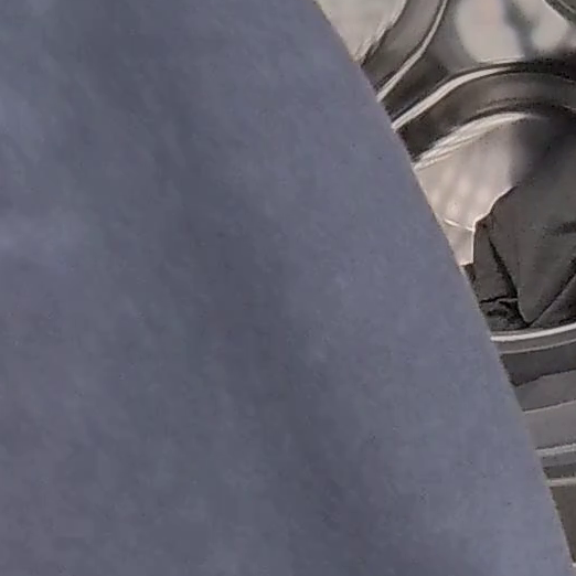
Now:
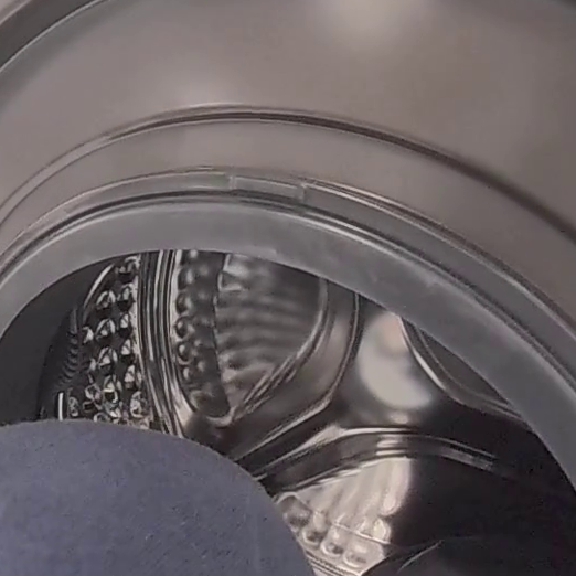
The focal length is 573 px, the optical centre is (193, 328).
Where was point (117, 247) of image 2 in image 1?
out of view
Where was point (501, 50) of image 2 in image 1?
out of view
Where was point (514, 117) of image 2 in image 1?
out of view
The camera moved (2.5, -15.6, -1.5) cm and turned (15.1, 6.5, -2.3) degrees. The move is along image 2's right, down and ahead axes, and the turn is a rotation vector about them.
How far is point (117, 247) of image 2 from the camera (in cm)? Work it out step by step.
In image 1: out of view, so can't triangulate
Depth ≈ 18.4 cm
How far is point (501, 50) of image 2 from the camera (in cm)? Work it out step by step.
In image 1: out of view, so can't triangulate
Depth ≈ 11.0 cm
